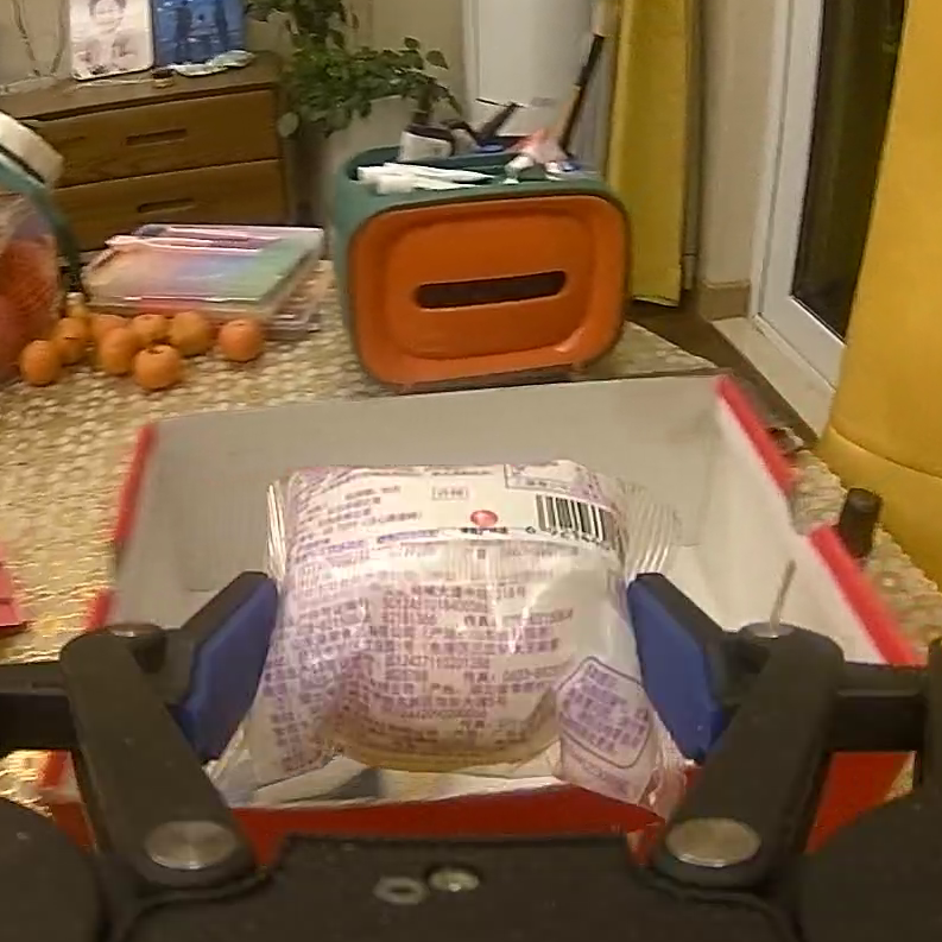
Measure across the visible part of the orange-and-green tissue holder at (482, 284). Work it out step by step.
True size ≈ 19.0 cm
Edges: (336, 268), (627, 268)
Size in pixels = 627 − 336 = 291 px
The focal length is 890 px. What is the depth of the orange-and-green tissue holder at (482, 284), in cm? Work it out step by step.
Depth = focal length × true size ÷ size in pixels = 890 × 19.0 ÷ 291 = 58.1 cm
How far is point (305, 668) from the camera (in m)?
0.120
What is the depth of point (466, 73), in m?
1.820
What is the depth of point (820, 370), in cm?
154.5
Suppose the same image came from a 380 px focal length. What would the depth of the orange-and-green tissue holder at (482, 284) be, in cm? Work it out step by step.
Depth = focal length × true size ÷ size in pixels = 380 × 19.0 ÷ 291 = 24.8 cm
